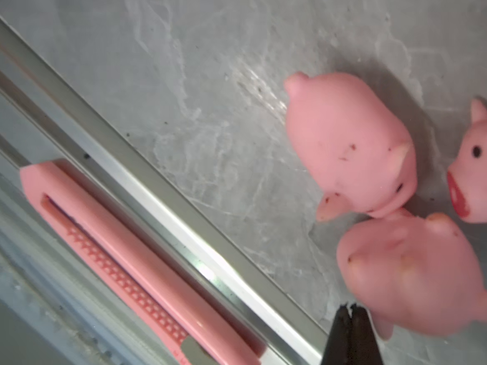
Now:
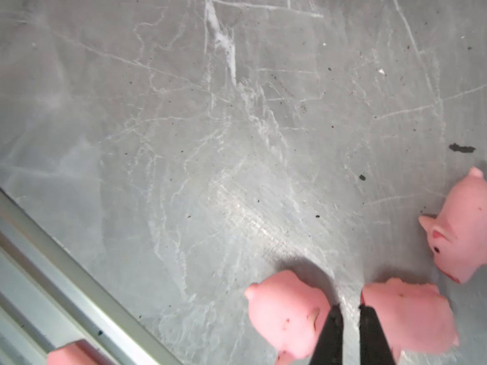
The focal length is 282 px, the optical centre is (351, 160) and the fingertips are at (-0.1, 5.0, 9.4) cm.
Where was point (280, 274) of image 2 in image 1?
[340, 75]
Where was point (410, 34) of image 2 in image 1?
out of view
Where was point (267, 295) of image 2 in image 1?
[324, 96]
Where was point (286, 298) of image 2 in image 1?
[355, 110]
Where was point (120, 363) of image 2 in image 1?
[113, 193]
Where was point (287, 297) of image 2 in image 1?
[357, 108]
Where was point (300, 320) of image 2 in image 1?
[374, 152]
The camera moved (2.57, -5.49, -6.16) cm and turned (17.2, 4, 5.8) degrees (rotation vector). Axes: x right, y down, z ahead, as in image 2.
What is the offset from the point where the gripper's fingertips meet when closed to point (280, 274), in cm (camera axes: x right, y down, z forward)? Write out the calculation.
In image 1: (340, 75)
Lens distortion: small, but non-square pixels can throw off triangulation
Depth ≈ 15.2 cm
Right of the camera ≈ -3.8 cm
Down from the camera ≈ 5.7 cm
From the fingertips = (right, down, depth) - fingertips = (-3.8, 5.7, 15.2) - (-0.1, 5.0, 9.4) = (-3.7, 0.7, 5.8) cm
Between the fingers? no
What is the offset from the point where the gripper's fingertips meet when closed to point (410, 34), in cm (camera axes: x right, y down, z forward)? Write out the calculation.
In image 1: out of view, so can't triangulate
Depth ≈ 15.7 cm
Right of the camera ≈ 3.3 cm
Down from the camera ≈ -6.6 cm
From the fingertips = (right, down, depth) - fingertips = (3.3, -6.6, 15.7) - (-0.1, 5.0, 9.4) = (3.4, -11.6, 6.3) cm
Between the fingers? no
